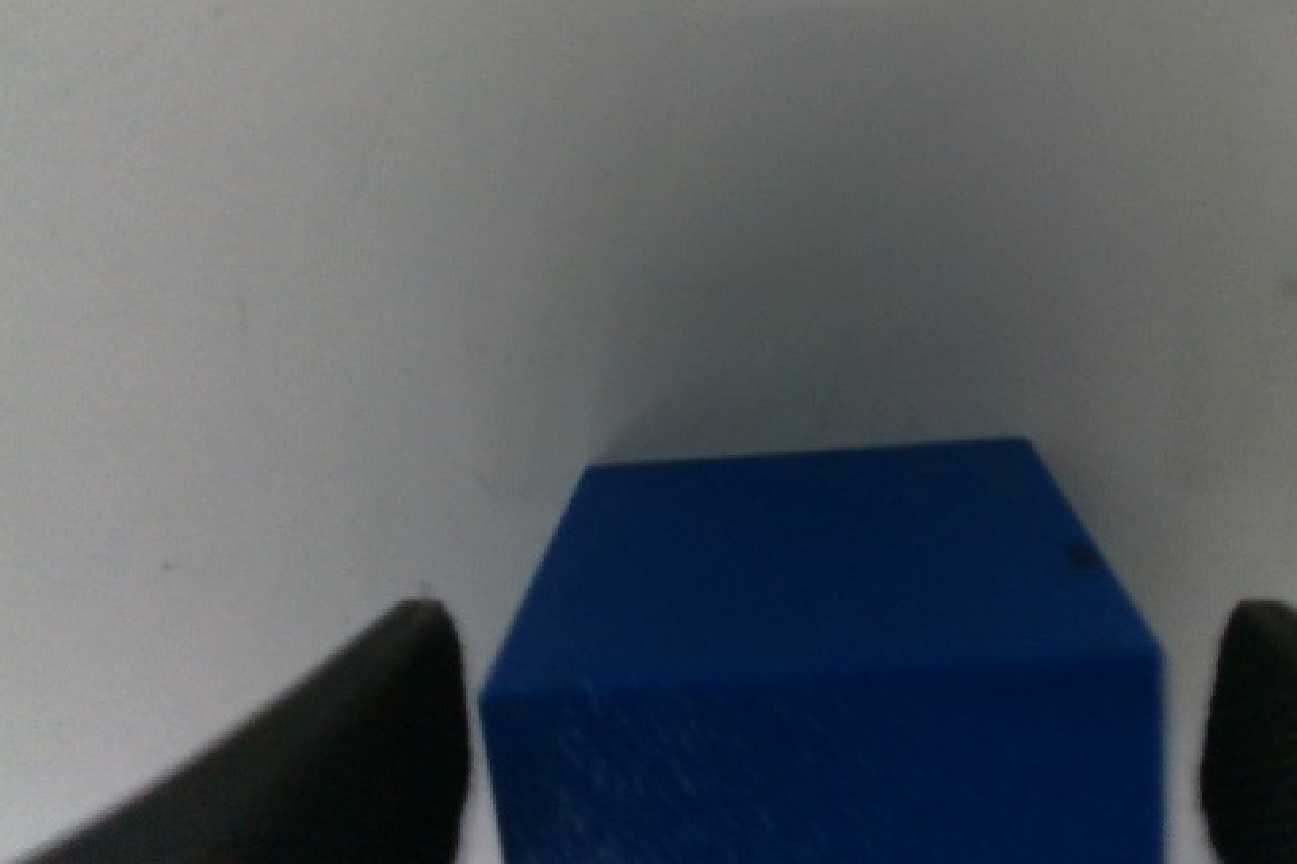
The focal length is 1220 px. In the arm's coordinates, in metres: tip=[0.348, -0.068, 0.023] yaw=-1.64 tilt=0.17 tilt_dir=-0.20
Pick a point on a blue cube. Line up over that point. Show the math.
Blue cube: pixel (824, 648)
Where the gripper would land: (826, 712)
Error right in the picture ≈ -0.001 m
Error up in the picture ≈ 0.013 m
Picture right, in the arm's axes = (cos(yaw), sin(yaw)) = (cos(-1.64), sin(-1.64)) = (-0.069, -0.998)
Picture up, in the arm's axes = (-sin(yaw), cos(yaw)) = (0.998, -0.069)
Move = error right · picture right + error up · picture up = -0.001 · (-0.069, -0.998) + 0.013 · (0.998, -0.069) = (0.013, 0.000) m
Target = tip + move = (0.348, -0.068) + (0.013, 0.000) = (0.361, -0.068) m
Length of the move = √(0.013² + 0.000²) = 0.013 m
Lined up already (within 0.02 m)? 0.013 < 0.02, so yes
